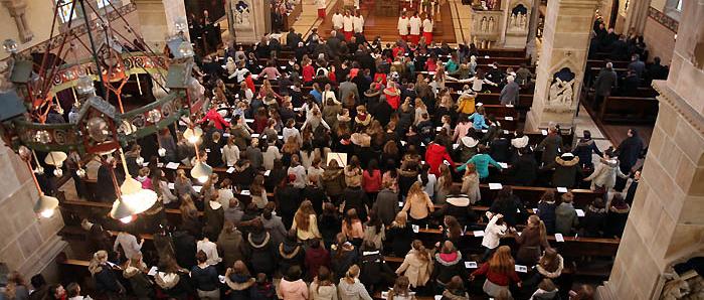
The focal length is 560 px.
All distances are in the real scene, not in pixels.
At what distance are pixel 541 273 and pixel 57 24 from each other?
40.6 ft

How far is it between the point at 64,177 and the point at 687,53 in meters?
10.7

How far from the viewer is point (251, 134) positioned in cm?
1059

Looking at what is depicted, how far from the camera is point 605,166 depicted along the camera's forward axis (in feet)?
27.9

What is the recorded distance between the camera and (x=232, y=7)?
1836 cm

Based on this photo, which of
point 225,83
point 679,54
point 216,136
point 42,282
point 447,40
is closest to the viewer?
point 679,54

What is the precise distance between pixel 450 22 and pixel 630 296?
17065 mm

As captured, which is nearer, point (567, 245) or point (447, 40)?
point (567, 245)

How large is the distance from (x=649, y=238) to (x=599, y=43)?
11081 mm

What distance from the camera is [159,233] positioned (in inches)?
294

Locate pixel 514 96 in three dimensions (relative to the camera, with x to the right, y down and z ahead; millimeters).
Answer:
(3460, -1146, 11852)

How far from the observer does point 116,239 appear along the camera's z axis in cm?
783

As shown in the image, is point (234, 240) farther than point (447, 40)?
No

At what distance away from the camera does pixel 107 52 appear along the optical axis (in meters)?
6.29

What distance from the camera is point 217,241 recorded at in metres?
7.30

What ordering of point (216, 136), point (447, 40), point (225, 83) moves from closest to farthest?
1. point (216, 136)
2. point (225, 83)
3. point (447, 40)

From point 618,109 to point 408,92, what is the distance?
515cm

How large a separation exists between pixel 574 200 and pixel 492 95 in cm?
439

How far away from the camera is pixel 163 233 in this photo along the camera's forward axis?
7469mm

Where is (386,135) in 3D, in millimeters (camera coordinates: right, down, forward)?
(581, -244, 9312)

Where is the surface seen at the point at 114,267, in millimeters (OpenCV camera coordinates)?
(-3109, 1532, 7273)

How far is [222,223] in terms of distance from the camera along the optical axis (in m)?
7.80

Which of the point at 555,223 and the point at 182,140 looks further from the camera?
the point at 182,140
